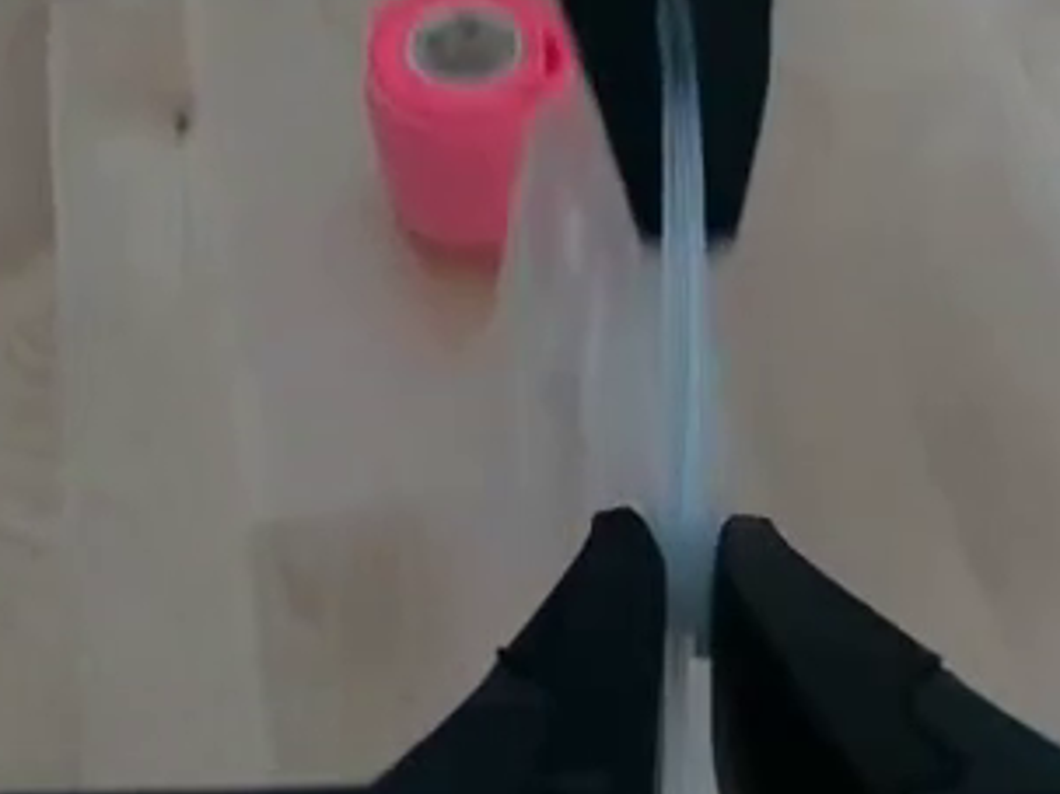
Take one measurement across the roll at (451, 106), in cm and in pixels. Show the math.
Actual span ≈ 4.1 cm
Edge pixels: (369, 73), (525, 137)
Span in pixels = √((525 - 369)² + (137 - 73)²) = 169 px
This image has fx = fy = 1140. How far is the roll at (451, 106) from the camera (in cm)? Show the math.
Distance = focal length · actual span / span in pixels = 1140 · 4.1 / 169 = 27.7 cm
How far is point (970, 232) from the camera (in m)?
0.34
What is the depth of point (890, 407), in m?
0.31
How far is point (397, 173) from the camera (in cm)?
30.2
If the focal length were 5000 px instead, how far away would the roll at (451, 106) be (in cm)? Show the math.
Distance = focal length · actual span / span in pixels = 5000 · 4.1 / 169 = 121.3 cm
